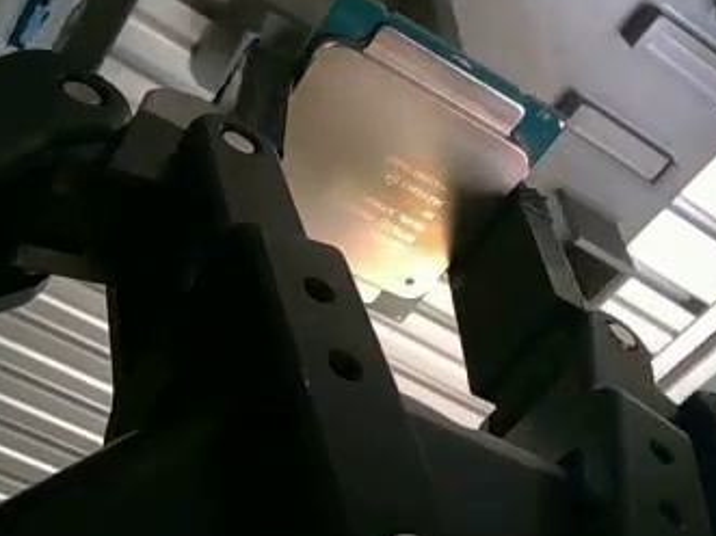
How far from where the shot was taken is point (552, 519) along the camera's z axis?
8.7 centimetres

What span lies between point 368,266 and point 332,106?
0.032 metres

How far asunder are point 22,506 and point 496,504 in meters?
0.043

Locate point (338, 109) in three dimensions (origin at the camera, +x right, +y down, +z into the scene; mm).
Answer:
(-3, -26, 135)

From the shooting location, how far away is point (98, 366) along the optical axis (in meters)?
0.467

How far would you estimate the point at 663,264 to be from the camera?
427 millimetres

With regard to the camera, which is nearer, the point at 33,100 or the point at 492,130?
the point at 33,100

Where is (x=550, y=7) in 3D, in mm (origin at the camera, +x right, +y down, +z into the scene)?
(79, -106, 340)

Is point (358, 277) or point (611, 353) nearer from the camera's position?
point (611, 353)

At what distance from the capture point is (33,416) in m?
0.488

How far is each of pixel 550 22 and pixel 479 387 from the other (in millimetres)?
248

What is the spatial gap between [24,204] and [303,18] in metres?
0.263

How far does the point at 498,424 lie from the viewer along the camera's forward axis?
0.126 meters

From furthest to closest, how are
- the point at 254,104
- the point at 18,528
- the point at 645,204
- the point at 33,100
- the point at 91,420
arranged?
the point at 91,420 > the point at 645,204 > the point at 254,104 > the point at 33,100 > the point at 18,528

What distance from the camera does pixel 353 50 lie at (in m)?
0.130

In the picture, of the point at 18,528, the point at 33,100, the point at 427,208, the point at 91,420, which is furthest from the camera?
the point at 91,420

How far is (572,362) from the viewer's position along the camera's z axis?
0.380 feet

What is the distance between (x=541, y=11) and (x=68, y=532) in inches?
12.54

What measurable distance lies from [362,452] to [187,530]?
1.5 centimetres

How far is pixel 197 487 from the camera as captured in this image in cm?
7.4

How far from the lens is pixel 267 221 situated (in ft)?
0.315

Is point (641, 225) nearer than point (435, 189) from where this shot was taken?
No

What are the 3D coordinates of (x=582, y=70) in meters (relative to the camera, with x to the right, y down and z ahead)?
(0.095, -0.084, 0.356)
